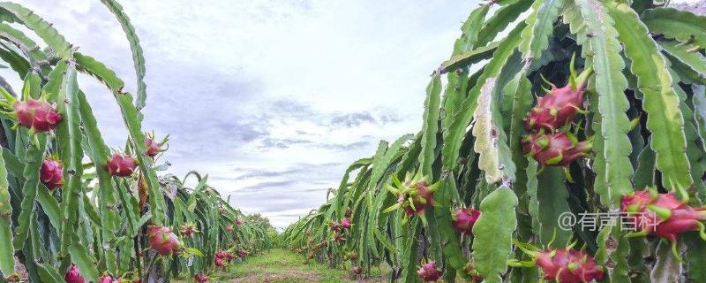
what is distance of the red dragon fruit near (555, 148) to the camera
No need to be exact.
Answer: Roughly 111 centimetres
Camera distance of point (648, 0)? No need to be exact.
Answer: Roughly 160 centimetres
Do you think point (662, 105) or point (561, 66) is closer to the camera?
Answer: Point (662, 105)
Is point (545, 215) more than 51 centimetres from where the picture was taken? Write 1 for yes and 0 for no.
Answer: 1
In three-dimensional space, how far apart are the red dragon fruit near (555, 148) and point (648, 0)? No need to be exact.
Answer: Roughly 75 centimetres
